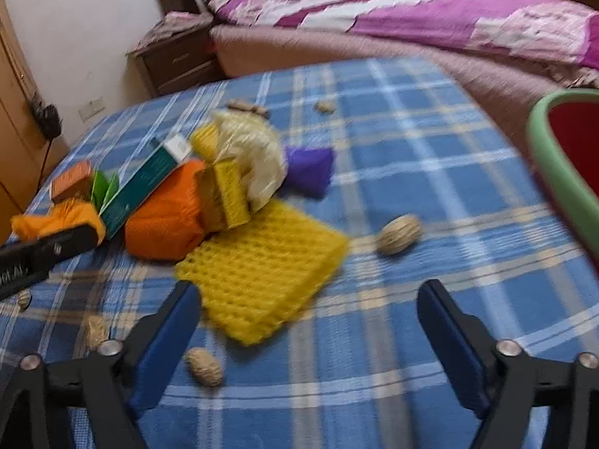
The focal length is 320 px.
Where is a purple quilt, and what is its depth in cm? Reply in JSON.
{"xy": [505, 30], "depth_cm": 57.0}
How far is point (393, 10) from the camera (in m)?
0.87
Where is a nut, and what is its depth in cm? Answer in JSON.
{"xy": [402, 232], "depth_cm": 17.4}
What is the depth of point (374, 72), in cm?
38.8
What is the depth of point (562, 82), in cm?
47.4
